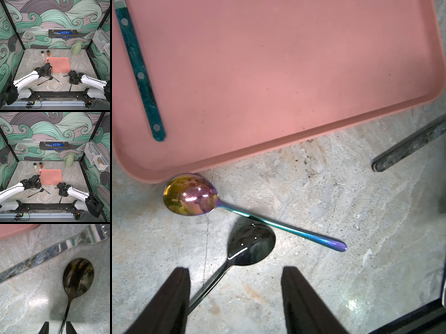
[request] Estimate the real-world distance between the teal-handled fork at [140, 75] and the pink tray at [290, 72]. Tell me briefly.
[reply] Best guess: 6.0 inches.
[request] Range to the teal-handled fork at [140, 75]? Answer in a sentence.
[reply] The depth is 6.0 inches.
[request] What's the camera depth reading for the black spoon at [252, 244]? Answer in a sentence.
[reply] The black spoon at [252, 244] sits about 7.1 inches away.
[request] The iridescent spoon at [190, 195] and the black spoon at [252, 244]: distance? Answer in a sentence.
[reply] I get 2.9 inches.
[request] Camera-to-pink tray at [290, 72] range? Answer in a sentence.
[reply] That's 8.4 inches.
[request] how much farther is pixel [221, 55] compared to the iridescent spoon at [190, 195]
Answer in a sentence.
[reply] My estimate is 1.2 inches.
